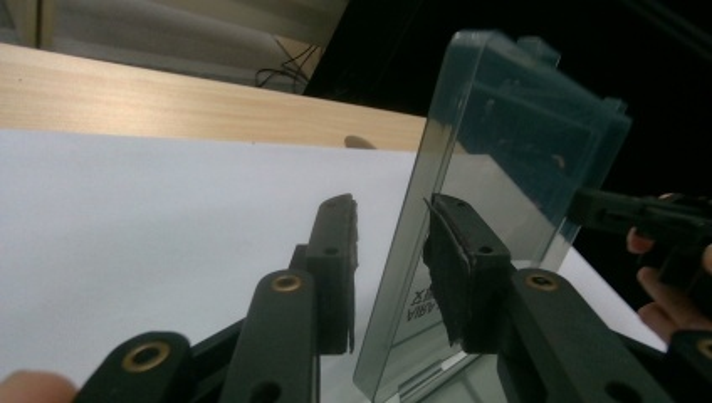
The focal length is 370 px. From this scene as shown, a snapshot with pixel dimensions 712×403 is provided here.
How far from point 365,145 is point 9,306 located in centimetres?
32.4

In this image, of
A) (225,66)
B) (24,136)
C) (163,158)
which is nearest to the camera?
(24,136)

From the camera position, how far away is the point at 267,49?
1765 millimetres

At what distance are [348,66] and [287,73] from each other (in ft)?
2.327

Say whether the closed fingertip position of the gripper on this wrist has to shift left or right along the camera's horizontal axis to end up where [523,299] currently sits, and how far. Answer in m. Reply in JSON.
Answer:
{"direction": "right", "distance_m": 0.019}

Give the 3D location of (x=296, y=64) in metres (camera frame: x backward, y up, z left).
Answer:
(-1.932, 0.728, 0.319)

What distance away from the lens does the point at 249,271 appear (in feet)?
0.614

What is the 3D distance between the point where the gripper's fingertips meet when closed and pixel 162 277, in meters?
0.109

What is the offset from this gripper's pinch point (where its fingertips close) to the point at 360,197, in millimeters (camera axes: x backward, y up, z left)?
(-174, 11, 7)

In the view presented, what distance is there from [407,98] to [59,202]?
1.273 metres

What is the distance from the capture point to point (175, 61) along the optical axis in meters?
1.499

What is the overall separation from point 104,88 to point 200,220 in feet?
0.450

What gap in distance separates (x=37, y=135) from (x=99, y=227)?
0.059 m

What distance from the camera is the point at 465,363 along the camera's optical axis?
0.226 m

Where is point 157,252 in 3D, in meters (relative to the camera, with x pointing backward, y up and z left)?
(-0.166, -0.023, 0.091)

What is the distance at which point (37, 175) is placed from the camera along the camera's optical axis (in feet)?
0.521

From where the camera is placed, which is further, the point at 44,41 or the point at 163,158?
the point at 44,41

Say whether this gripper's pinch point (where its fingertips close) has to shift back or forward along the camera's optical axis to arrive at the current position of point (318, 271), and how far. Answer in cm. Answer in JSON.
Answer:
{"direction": "back", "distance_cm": 4.1}

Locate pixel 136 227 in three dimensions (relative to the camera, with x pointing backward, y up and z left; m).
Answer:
(-0.169, -0.012, 0.102)

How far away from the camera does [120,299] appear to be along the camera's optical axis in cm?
14.5

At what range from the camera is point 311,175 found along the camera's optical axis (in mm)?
271

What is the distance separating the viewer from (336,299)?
0.239 feet

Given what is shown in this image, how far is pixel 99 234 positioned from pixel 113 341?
49mm

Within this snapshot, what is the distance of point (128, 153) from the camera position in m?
0.193

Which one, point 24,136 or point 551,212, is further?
point 551,212

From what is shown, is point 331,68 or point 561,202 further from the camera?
point 331,68

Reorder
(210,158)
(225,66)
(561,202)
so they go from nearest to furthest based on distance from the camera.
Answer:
1. (210,158)
2. (561,202)
3. (225,66)
